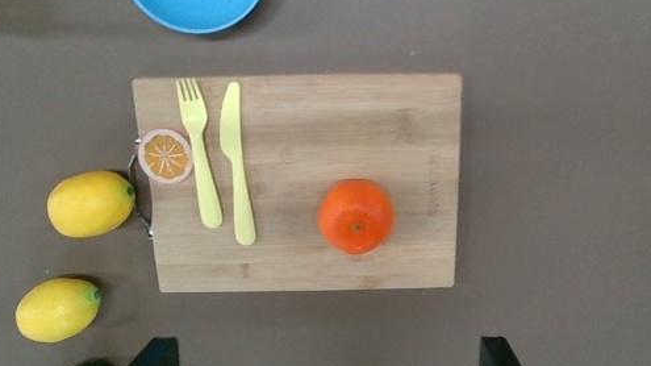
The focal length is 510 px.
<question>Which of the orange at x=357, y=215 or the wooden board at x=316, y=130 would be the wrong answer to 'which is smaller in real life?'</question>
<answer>the wooden board</answer>
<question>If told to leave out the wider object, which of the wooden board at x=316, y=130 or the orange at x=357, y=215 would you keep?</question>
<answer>the orange</answer>
